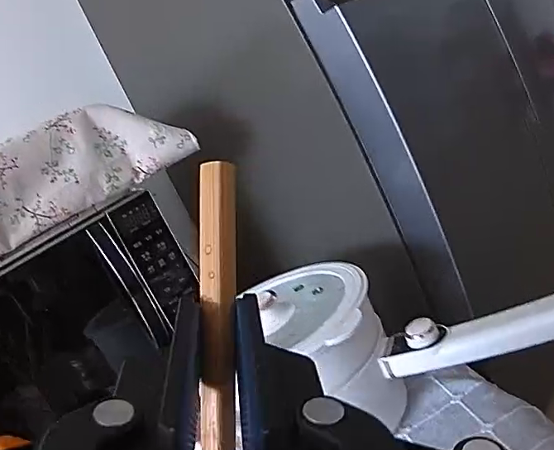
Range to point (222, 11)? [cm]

70.0 cm

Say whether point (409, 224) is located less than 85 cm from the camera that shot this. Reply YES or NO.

YES

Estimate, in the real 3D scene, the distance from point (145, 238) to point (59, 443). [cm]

68.4 cm

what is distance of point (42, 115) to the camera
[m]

0.962 m

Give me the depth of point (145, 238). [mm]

733 mm

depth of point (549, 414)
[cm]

79.8 cm

